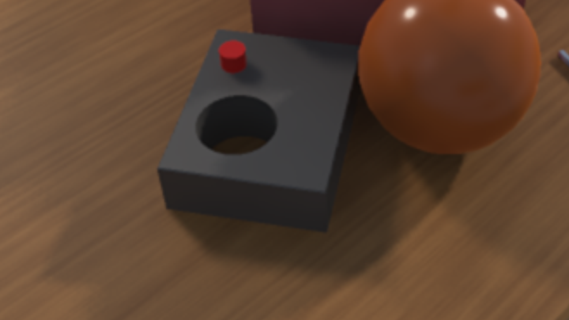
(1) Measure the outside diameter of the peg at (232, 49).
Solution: 10 millimetres
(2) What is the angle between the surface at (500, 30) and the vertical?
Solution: 55 degrees
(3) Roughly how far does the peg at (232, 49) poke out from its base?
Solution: 8 millimetres
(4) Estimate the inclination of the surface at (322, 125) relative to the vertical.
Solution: 90 degrees
